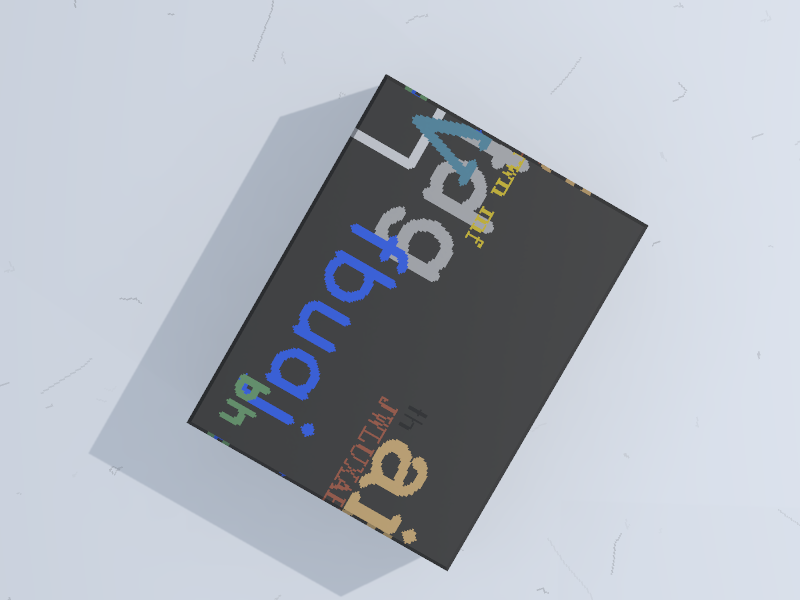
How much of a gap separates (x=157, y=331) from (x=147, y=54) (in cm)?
6.1

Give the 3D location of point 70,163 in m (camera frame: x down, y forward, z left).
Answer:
(-0.030, 0.398, 0.072)

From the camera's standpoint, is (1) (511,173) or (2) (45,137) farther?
(2) (45,137)

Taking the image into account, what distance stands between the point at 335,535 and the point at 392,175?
0.09m

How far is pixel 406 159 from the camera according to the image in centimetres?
36.9

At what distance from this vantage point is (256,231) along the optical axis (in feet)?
1.31

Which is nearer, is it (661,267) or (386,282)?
(386,282)

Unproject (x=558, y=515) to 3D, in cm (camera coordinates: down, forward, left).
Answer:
(4.8, 40.2, -3.5)

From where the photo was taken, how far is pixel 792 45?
0.40 meters

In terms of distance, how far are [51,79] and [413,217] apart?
90 millimetres

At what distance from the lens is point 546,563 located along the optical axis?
0.40m

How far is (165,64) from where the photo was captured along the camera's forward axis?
0.40 m

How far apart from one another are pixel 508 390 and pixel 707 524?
6.4cm

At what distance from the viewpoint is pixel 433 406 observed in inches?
14.64

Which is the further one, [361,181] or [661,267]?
[661,267]

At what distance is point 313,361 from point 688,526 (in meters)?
0.10

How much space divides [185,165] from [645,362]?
0.11 m

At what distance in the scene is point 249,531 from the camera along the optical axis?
403 millimetres

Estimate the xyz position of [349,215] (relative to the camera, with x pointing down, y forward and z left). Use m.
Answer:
(-0.017, 0.370, 0.010)

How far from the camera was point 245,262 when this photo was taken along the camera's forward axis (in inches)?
15.72

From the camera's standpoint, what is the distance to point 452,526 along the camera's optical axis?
1.224ft
